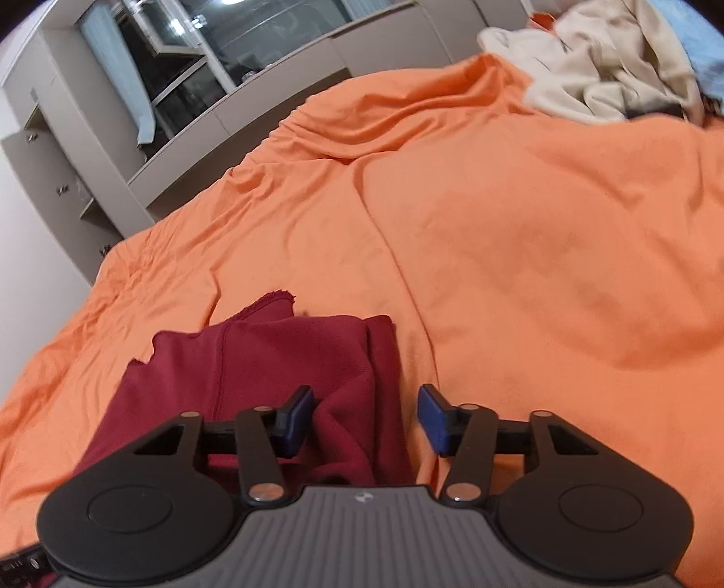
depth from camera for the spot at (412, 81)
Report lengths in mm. Around 523mm
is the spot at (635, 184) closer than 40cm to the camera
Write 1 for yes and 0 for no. 1
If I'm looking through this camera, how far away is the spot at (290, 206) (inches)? Around 21.6in
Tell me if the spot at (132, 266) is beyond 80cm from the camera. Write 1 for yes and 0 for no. 1
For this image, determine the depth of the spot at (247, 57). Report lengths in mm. Around 1734mm
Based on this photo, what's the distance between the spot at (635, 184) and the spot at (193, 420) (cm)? Around 25.4cm
